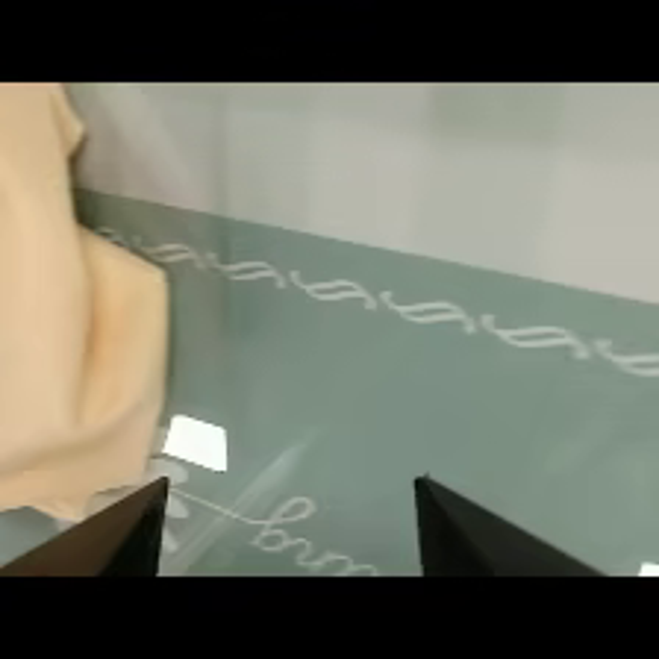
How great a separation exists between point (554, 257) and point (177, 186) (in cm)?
13.8

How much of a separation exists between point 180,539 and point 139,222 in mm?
152

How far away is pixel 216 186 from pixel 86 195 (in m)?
0.064

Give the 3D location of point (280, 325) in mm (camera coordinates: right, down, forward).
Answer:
(-2, -16, 258)

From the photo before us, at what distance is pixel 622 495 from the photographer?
0.218m

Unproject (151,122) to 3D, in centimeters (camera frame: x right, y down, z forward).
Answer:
(-5.0, -9.2, 25.2)

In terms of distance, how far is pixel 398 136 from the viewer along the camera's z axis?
21.5 cm

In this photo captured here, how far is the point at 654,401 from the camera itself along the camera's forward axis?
205 millimetres

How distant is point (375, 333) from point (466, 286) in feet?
0.121

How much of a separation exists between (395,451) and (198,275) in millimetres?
103

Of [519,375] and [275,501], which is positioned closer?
[519,375]

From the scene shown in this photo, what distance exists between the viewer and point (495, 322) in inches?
8.64

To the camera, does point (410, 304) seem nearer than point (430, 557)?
No

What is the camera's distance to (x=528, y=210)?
0.671 ft

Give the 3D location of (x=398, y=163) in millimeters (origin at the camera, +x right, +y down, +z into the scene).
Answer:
(36, -66, 217)

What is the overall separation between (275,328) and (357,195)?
6.1cm

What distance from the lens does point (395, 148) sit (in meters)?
0.216

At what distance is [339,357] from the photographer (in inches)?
9.87

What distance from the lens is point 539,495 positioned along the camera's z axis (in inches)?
9.12

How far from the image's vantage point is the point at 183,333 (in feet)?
0.927

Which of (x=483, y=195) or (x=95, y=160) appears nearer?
(x=483, y=195)
